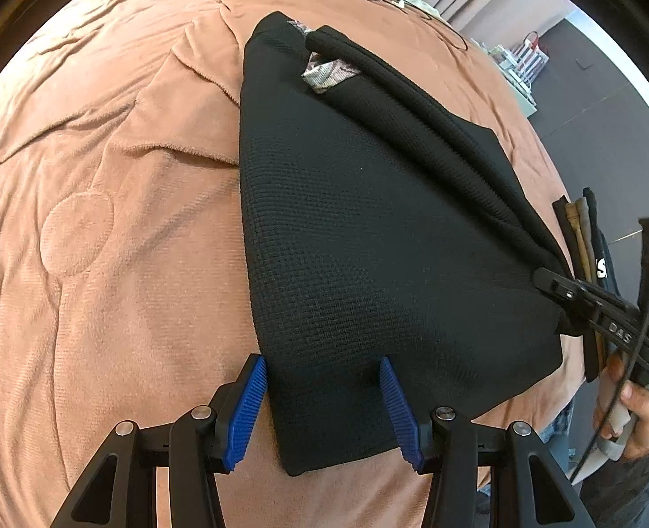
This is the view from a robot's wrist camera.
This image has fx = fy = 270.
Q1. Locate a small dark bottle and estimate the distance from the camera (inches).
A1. Small dark bottle not visible

Q2. Work out how far pixel <304, 235> is from the camera's viewpoint. (in inches)
A2. 5 in

Q3. Find a black garment. Give the pixel, then the depth in inches.
A3. <363, 247>, 5 in

Q4. Judging by depth only, is pixel <355, 508> nearer to the viewer than pixel <100, 408>? Write 1 for yes and 0 for no.
A4. 0

